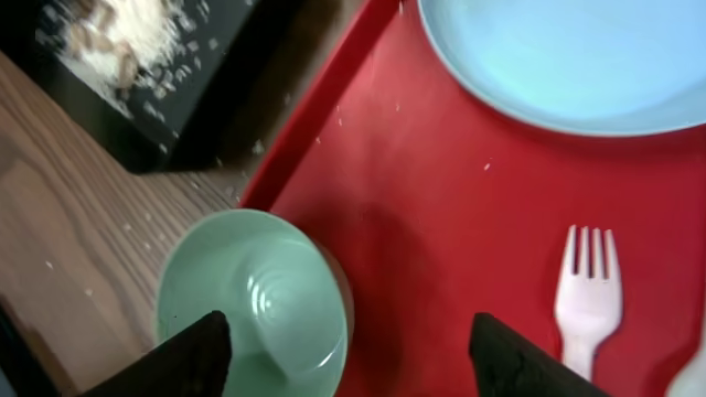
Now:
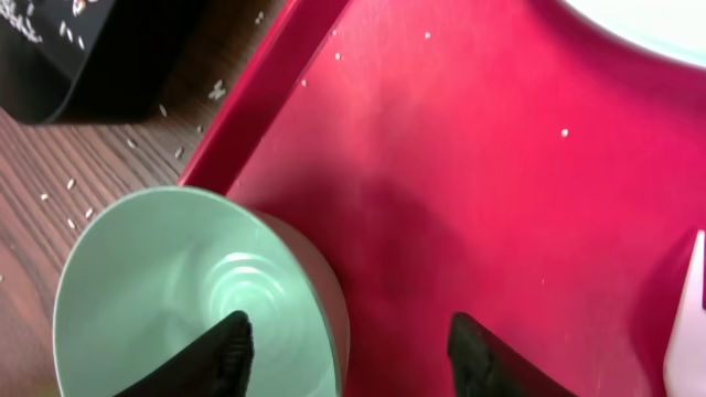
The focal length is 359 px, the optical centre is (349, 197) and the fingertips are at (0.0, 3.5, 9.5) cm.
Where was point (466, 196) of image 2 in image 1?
[428, 214]
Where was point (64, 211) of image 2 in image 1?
[143, 237]
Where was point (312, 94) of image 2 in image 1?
[324, 148]
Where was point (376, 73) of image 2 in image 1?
[366, 132]
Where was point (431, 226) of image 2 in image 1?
[407, 236]
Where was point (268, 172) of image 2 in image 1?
[294, 202]
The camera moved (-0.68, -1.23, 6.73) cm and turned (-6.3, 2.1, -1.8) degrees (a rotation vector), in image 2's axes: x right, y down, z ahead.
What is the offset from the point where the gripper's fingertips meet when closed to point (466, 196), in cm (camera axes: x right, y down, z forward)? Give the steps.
Match in image 1: (428, 214)
Lens distortion: small
Corrected for the turn = (428, 214) rotated by (6.3, -2.1, 1.8) degrees = (414, 177)
Disparity in x = 414 - 466 = -52 px
Pixels from centre = 414 - 349 = 65 px
Depth = (focal length * move right - pixels from centre * move ahead) / disparity = (359 * (-0.68) - 65 * 6.73) / (-52) = (-244.12 - 437.45) / (-52) = -681.57 / (-52) = 13.1 cm
Right of the camera = (x - centre x) * depth / focal length = (466 - 349) * 13.1 / 359 = 4.3 cm
Down from the camera = (y - centre y) * depth / focal length = (196 - 197) * 13.1 / 359 = 0.0 cm
From the fingertips = (right, down, depth) - fingertips = (4.3, 0.0, 13.1) - (0.0, 3.5, 9.5) = (4.3, -3.5, 3.6) cm
Between the fingers? no
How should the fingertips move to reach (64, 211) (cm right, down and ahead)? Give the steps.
Match in image 1: (143, 237)
Lens distortion: small
Corrected for the turn = (143, 237) rotated by (6.3, -2.1, 1.8) degrees = (126, 191)
Disparity in x = 126 - 64 = 62 px
Pixels from centre = 126 - 349 = -223 px
Depth = (focal length * move right - pixels from centre * move ahead) / disparity = (359 * (-0.68) - (-223) * 6.73) / 62 = (-244.12 - (-1500.79)) / 62 = 1256.67 / 62 = 20.3 cm
Right of the camera ≈ -16.3 cm
Down from the camera ≈ 0.8 cm
From the fingertips = (right, down, depth) - fingertips = (-16.3, 0.8, 20.3) - (0.0, 3.5, 9.5) = (-16.3, -2.7, 10.8) cm
Between the fingers? no
